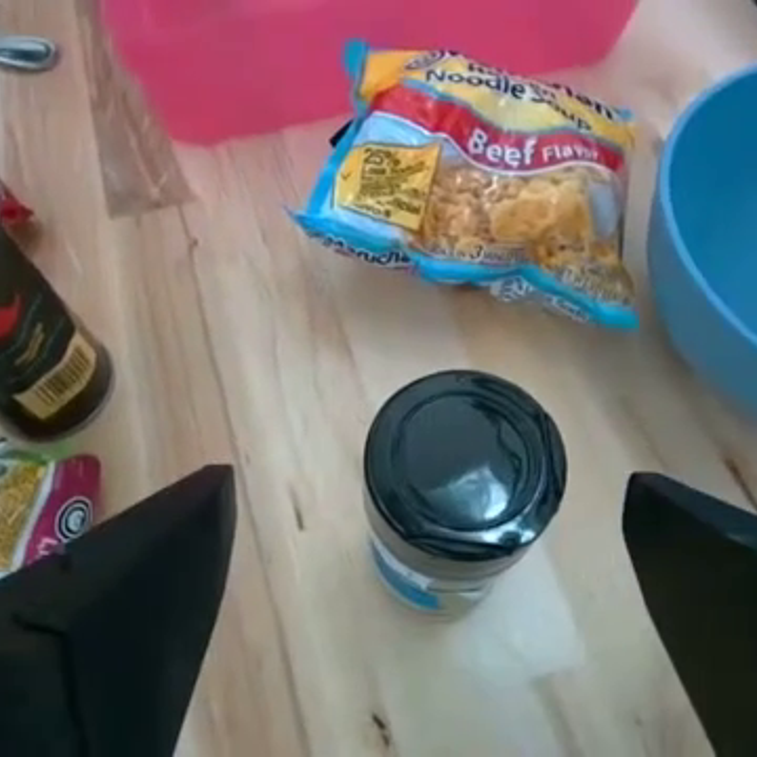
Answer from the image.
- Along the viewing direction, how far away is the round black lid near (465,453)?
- 151 mm
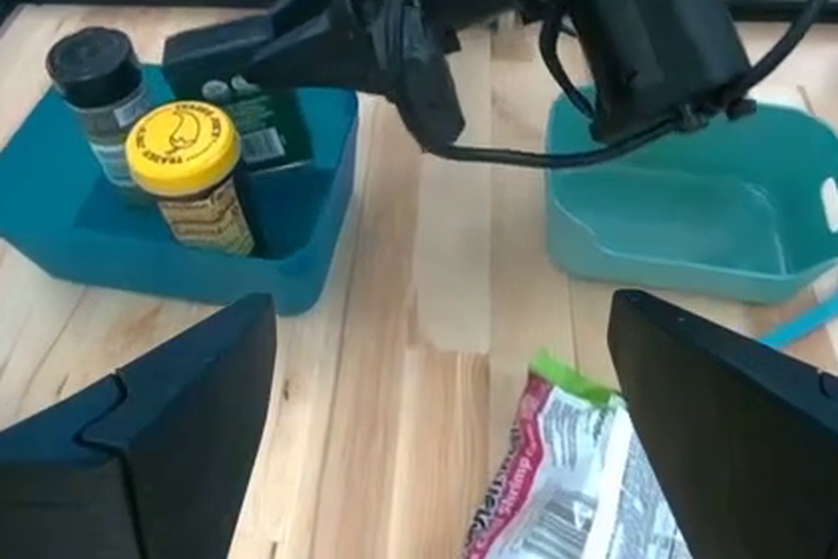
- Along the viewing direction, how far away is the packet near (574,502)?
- 253 mm
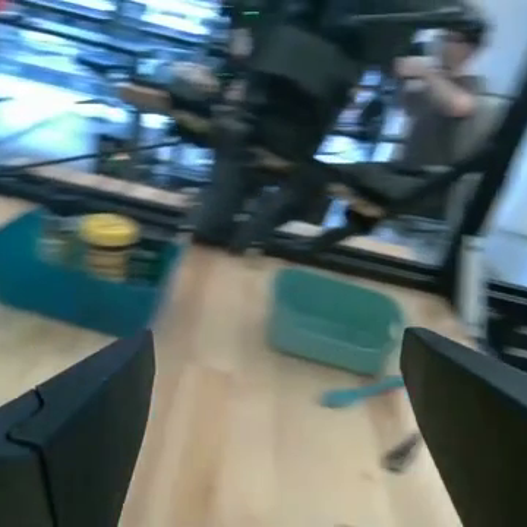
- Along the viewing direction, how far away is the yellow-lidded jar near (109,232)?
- 443 mm
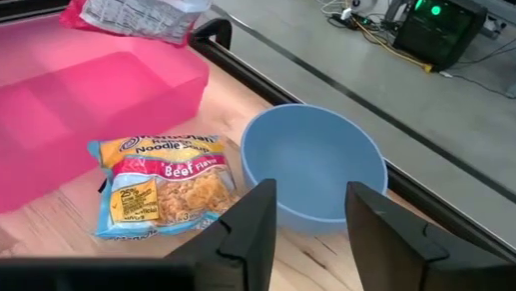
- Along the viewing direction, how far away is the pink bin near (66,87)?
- 404 mm
